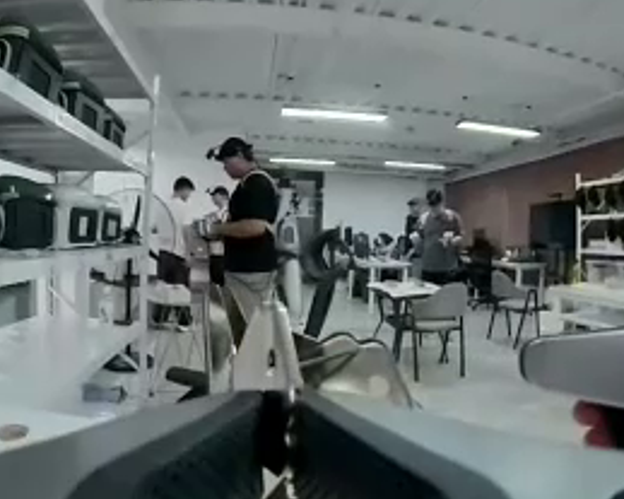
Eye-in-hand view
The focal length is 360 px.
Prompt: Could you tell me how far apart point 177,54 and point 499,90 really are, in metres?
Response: 3.359 m

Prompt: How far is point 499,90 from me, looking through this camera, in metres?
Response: 3.582 m

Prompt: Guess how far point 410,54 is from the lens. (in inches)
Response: 116.7 in

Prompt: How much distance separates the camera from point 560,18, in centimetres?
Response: 220.3 cm

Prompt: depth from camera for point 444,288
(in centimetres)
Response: 265.6 cm

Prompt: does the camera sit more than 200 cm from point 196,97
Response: yes

